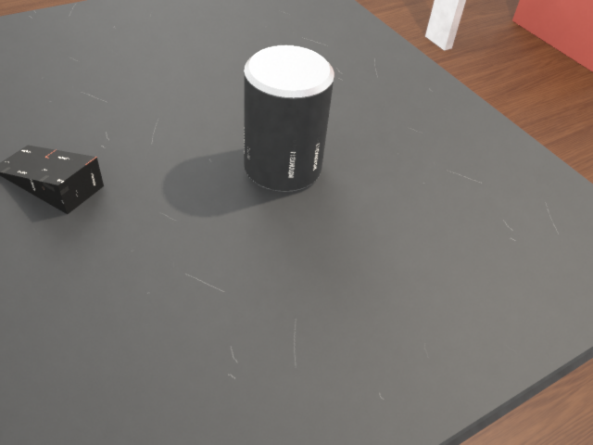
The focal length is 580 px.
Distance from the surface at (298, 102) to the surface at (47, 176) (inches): 8.7
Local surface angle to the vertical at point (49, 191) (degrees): 0
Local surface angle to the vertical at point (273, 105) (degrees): 0
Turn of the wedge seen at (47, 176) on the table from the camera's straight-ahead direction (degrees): 63
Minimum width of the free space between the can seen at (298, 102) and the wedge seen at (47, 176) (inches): 5.0
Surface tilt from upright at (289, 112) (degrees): 0
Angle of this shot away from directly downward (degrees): 43
